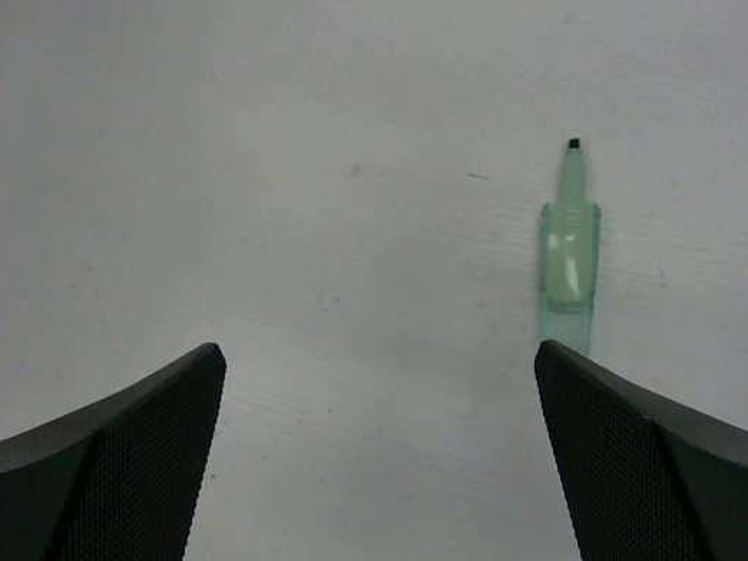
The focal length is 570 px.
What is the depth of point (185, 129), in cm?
31.9
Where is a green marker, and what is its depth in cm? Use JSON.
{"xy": [569, 221], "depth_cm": 25.6}
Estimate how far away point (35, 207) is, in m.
0.341
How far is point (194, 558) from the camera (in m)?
0.303
